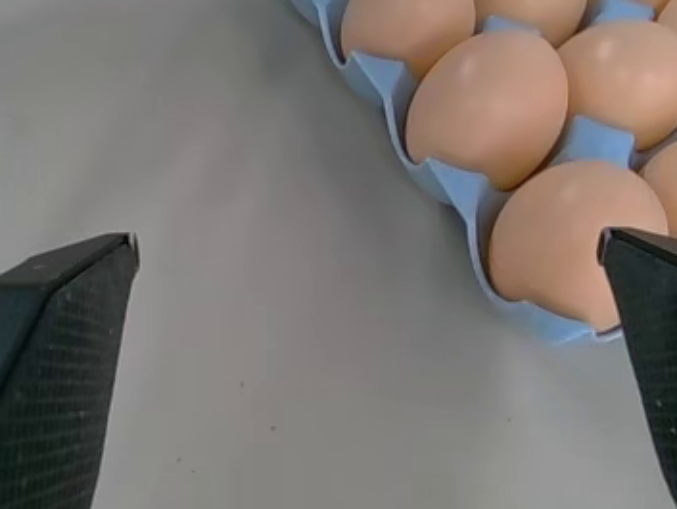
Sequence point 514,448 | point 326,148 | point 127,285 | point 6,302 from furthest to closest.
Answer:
point 326,148 > point 514,448 > point 127,285 > point 6,302

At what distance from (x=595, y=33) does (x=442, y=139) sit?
0.067 m

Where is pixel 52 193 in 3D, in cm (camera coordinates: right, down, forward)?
(-8.6, -1.9, 22.6)

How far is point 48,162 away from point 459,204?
126mm

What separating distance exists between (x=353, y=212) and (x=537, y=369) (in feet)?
0.233

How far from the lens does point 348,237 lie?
226 mm

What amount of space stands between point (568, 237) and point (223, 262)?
0.093 meters

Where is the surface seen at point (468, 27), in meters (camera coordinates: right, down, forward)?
(0.042, -0.073, 0.241)

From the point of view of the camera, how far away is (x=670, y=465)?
8.8 cm

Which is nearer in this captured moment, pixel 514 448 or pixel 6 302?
pixel 6 302

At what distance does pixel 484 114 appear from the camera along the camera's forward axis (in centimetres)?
21.2

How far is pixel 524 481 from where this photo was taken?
18.2 centimetres

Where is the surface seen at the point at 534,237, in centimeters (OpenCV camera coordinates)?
(4.9, -0.5, 19.4)

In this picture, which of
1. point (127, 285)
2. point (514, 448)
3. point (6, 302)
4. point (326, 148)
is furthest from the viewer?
point (326, 148)

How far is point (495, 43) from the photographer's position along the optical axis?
21.8 centimetres

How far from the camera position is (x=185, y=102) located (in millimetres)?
258

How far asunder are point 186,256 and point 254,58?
0.321ft

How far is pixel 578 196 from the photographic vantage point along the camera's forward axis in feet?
0.635

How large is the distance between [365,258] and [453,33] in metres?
0.078

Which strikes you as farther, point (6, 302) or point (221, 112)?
point (221, 112)

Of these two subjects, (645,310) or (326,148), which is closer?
(645,310)

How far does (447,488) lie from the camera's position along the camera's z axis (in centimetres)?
17.9

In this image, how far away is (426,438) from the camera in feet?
0.612
